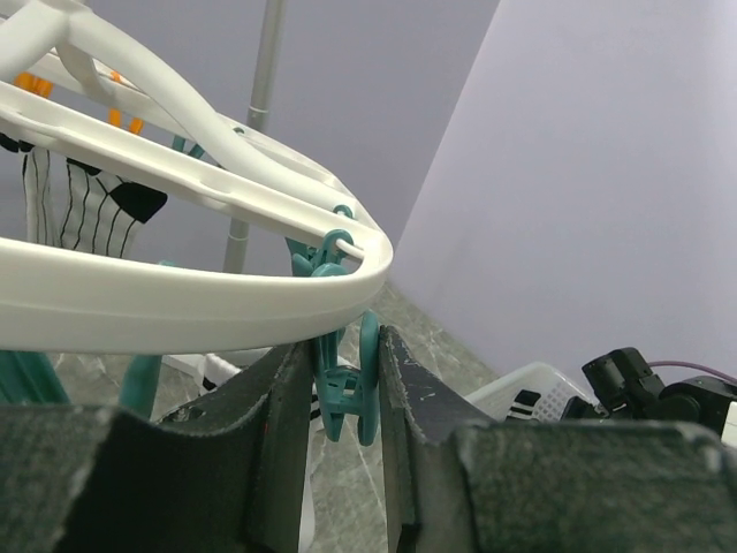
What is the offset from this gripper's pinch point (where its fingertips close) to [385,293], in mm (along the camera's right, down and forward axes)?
(49, 15, 926)

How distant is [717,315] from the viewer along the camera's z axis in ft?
2.25

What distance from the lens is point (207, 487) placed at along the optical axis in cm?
5.4

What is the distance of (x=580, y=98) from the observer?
30.78 inches

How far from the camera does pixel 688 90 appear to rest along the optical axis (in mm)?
673

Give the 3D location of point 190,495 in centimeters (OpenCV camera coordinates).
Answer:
(-2.0, 2.5, 5.2)

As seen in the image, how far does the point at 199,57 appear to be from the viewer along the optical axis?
574 mm

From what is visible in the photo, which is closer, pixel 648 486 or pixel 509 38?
pixel 648 486

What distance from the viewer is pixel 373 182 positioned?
0.94 metres

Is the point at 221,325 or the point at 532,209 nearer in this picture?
the point at 221,325

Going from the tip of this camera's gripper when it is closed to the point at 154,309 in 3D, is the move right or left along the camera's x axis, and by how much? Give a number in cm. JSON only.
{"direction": "left", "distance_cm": 3.3}

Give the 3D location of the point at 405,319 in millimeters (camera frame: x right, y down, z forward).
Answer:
(87, 90, 1013)

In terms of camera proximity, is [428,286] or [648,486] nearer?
[648,486]

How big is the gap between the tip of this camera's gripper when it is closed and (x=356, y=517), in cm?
50.8

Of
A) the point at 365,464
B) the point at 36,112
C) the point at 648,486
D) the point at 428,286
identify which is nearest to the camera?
the point at 648,486

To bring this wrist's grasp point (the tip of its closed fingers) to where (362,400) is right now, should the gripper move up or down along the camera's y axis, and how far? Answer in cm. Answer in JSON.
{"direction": "down", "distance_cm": 2.3}

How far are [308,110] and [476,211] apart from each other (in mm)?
424

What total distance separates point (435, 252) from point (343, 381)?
0.92 m

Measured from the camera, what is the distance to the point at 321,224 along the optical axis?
0.599 ft

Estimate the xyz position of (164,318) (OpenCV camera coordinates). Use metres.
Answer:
(-0.038, 0.007, 0.084)

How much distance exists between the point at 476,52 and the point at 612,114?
30.8 cm

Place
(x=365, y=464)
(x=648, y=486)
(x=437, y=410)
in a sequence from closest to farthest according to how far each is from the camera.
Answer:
(x=648, y=486) < (x=437, y=410) < (x=365, y=464)

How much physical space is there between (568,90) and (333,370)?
828 millimetres

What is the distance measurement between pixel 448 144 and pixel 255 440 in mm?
992

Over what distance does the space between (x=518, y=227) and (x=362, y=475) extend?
559 mm

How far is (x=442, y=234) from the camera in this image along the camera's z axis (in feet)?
3.39

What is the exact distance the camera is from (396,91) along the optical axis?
83.3cm
